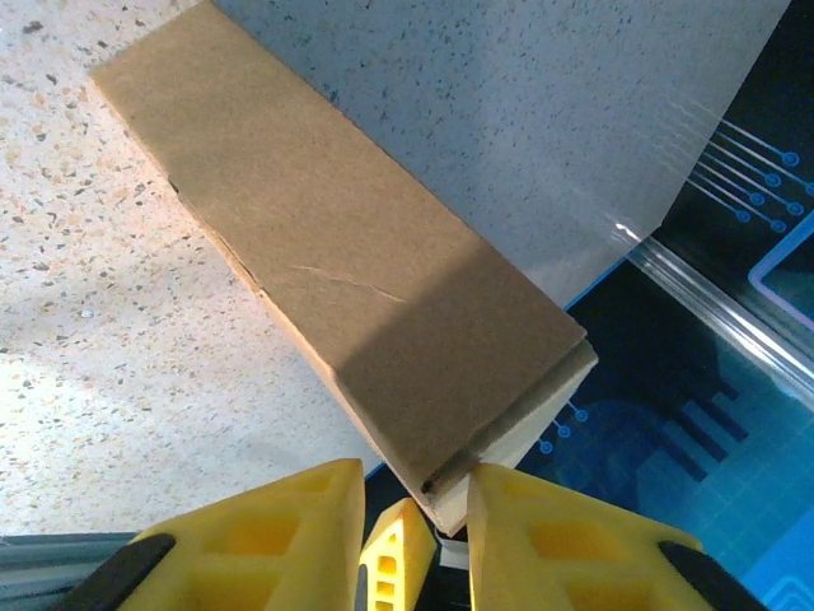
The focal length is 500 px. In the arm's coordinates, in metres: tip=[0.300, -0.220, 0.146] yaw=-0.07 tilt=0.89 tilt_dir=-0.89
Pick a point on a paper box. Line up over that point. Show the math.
Paper box: pixel (369, 279)
Where the gripper would land: (119, 109)
Offset right in the image ≈ 0.015 m
Offset up in the image ≈ 0.018 m, ignoring height (the point only appears below the landing spot because of the viewpoint)
Image right, in the arm's axes = (cos(yaw), sin(yaw)) = (cos(-0.07), sin(-0.07)) = (0.998, -0.070)
Image up, in the arm's axes = (-sin(yaw), cos(yaw)) = (0.070, 0.998)
Move = offset right · image right + offset up · image up = 0.015 · (0.998, -0.070) + 0.018 · (0.070, 0.998) = (0.016, 0.017) m
Target = tip + move = (0.300, -0.220) + (0.016, 0.017) = (0.316, -0.203) m
Distance to move = √(0.016² + 0.017²) = 0.023 m
Already lined up (within 0.02 m)? 0.023 ≥ 0.02, so no
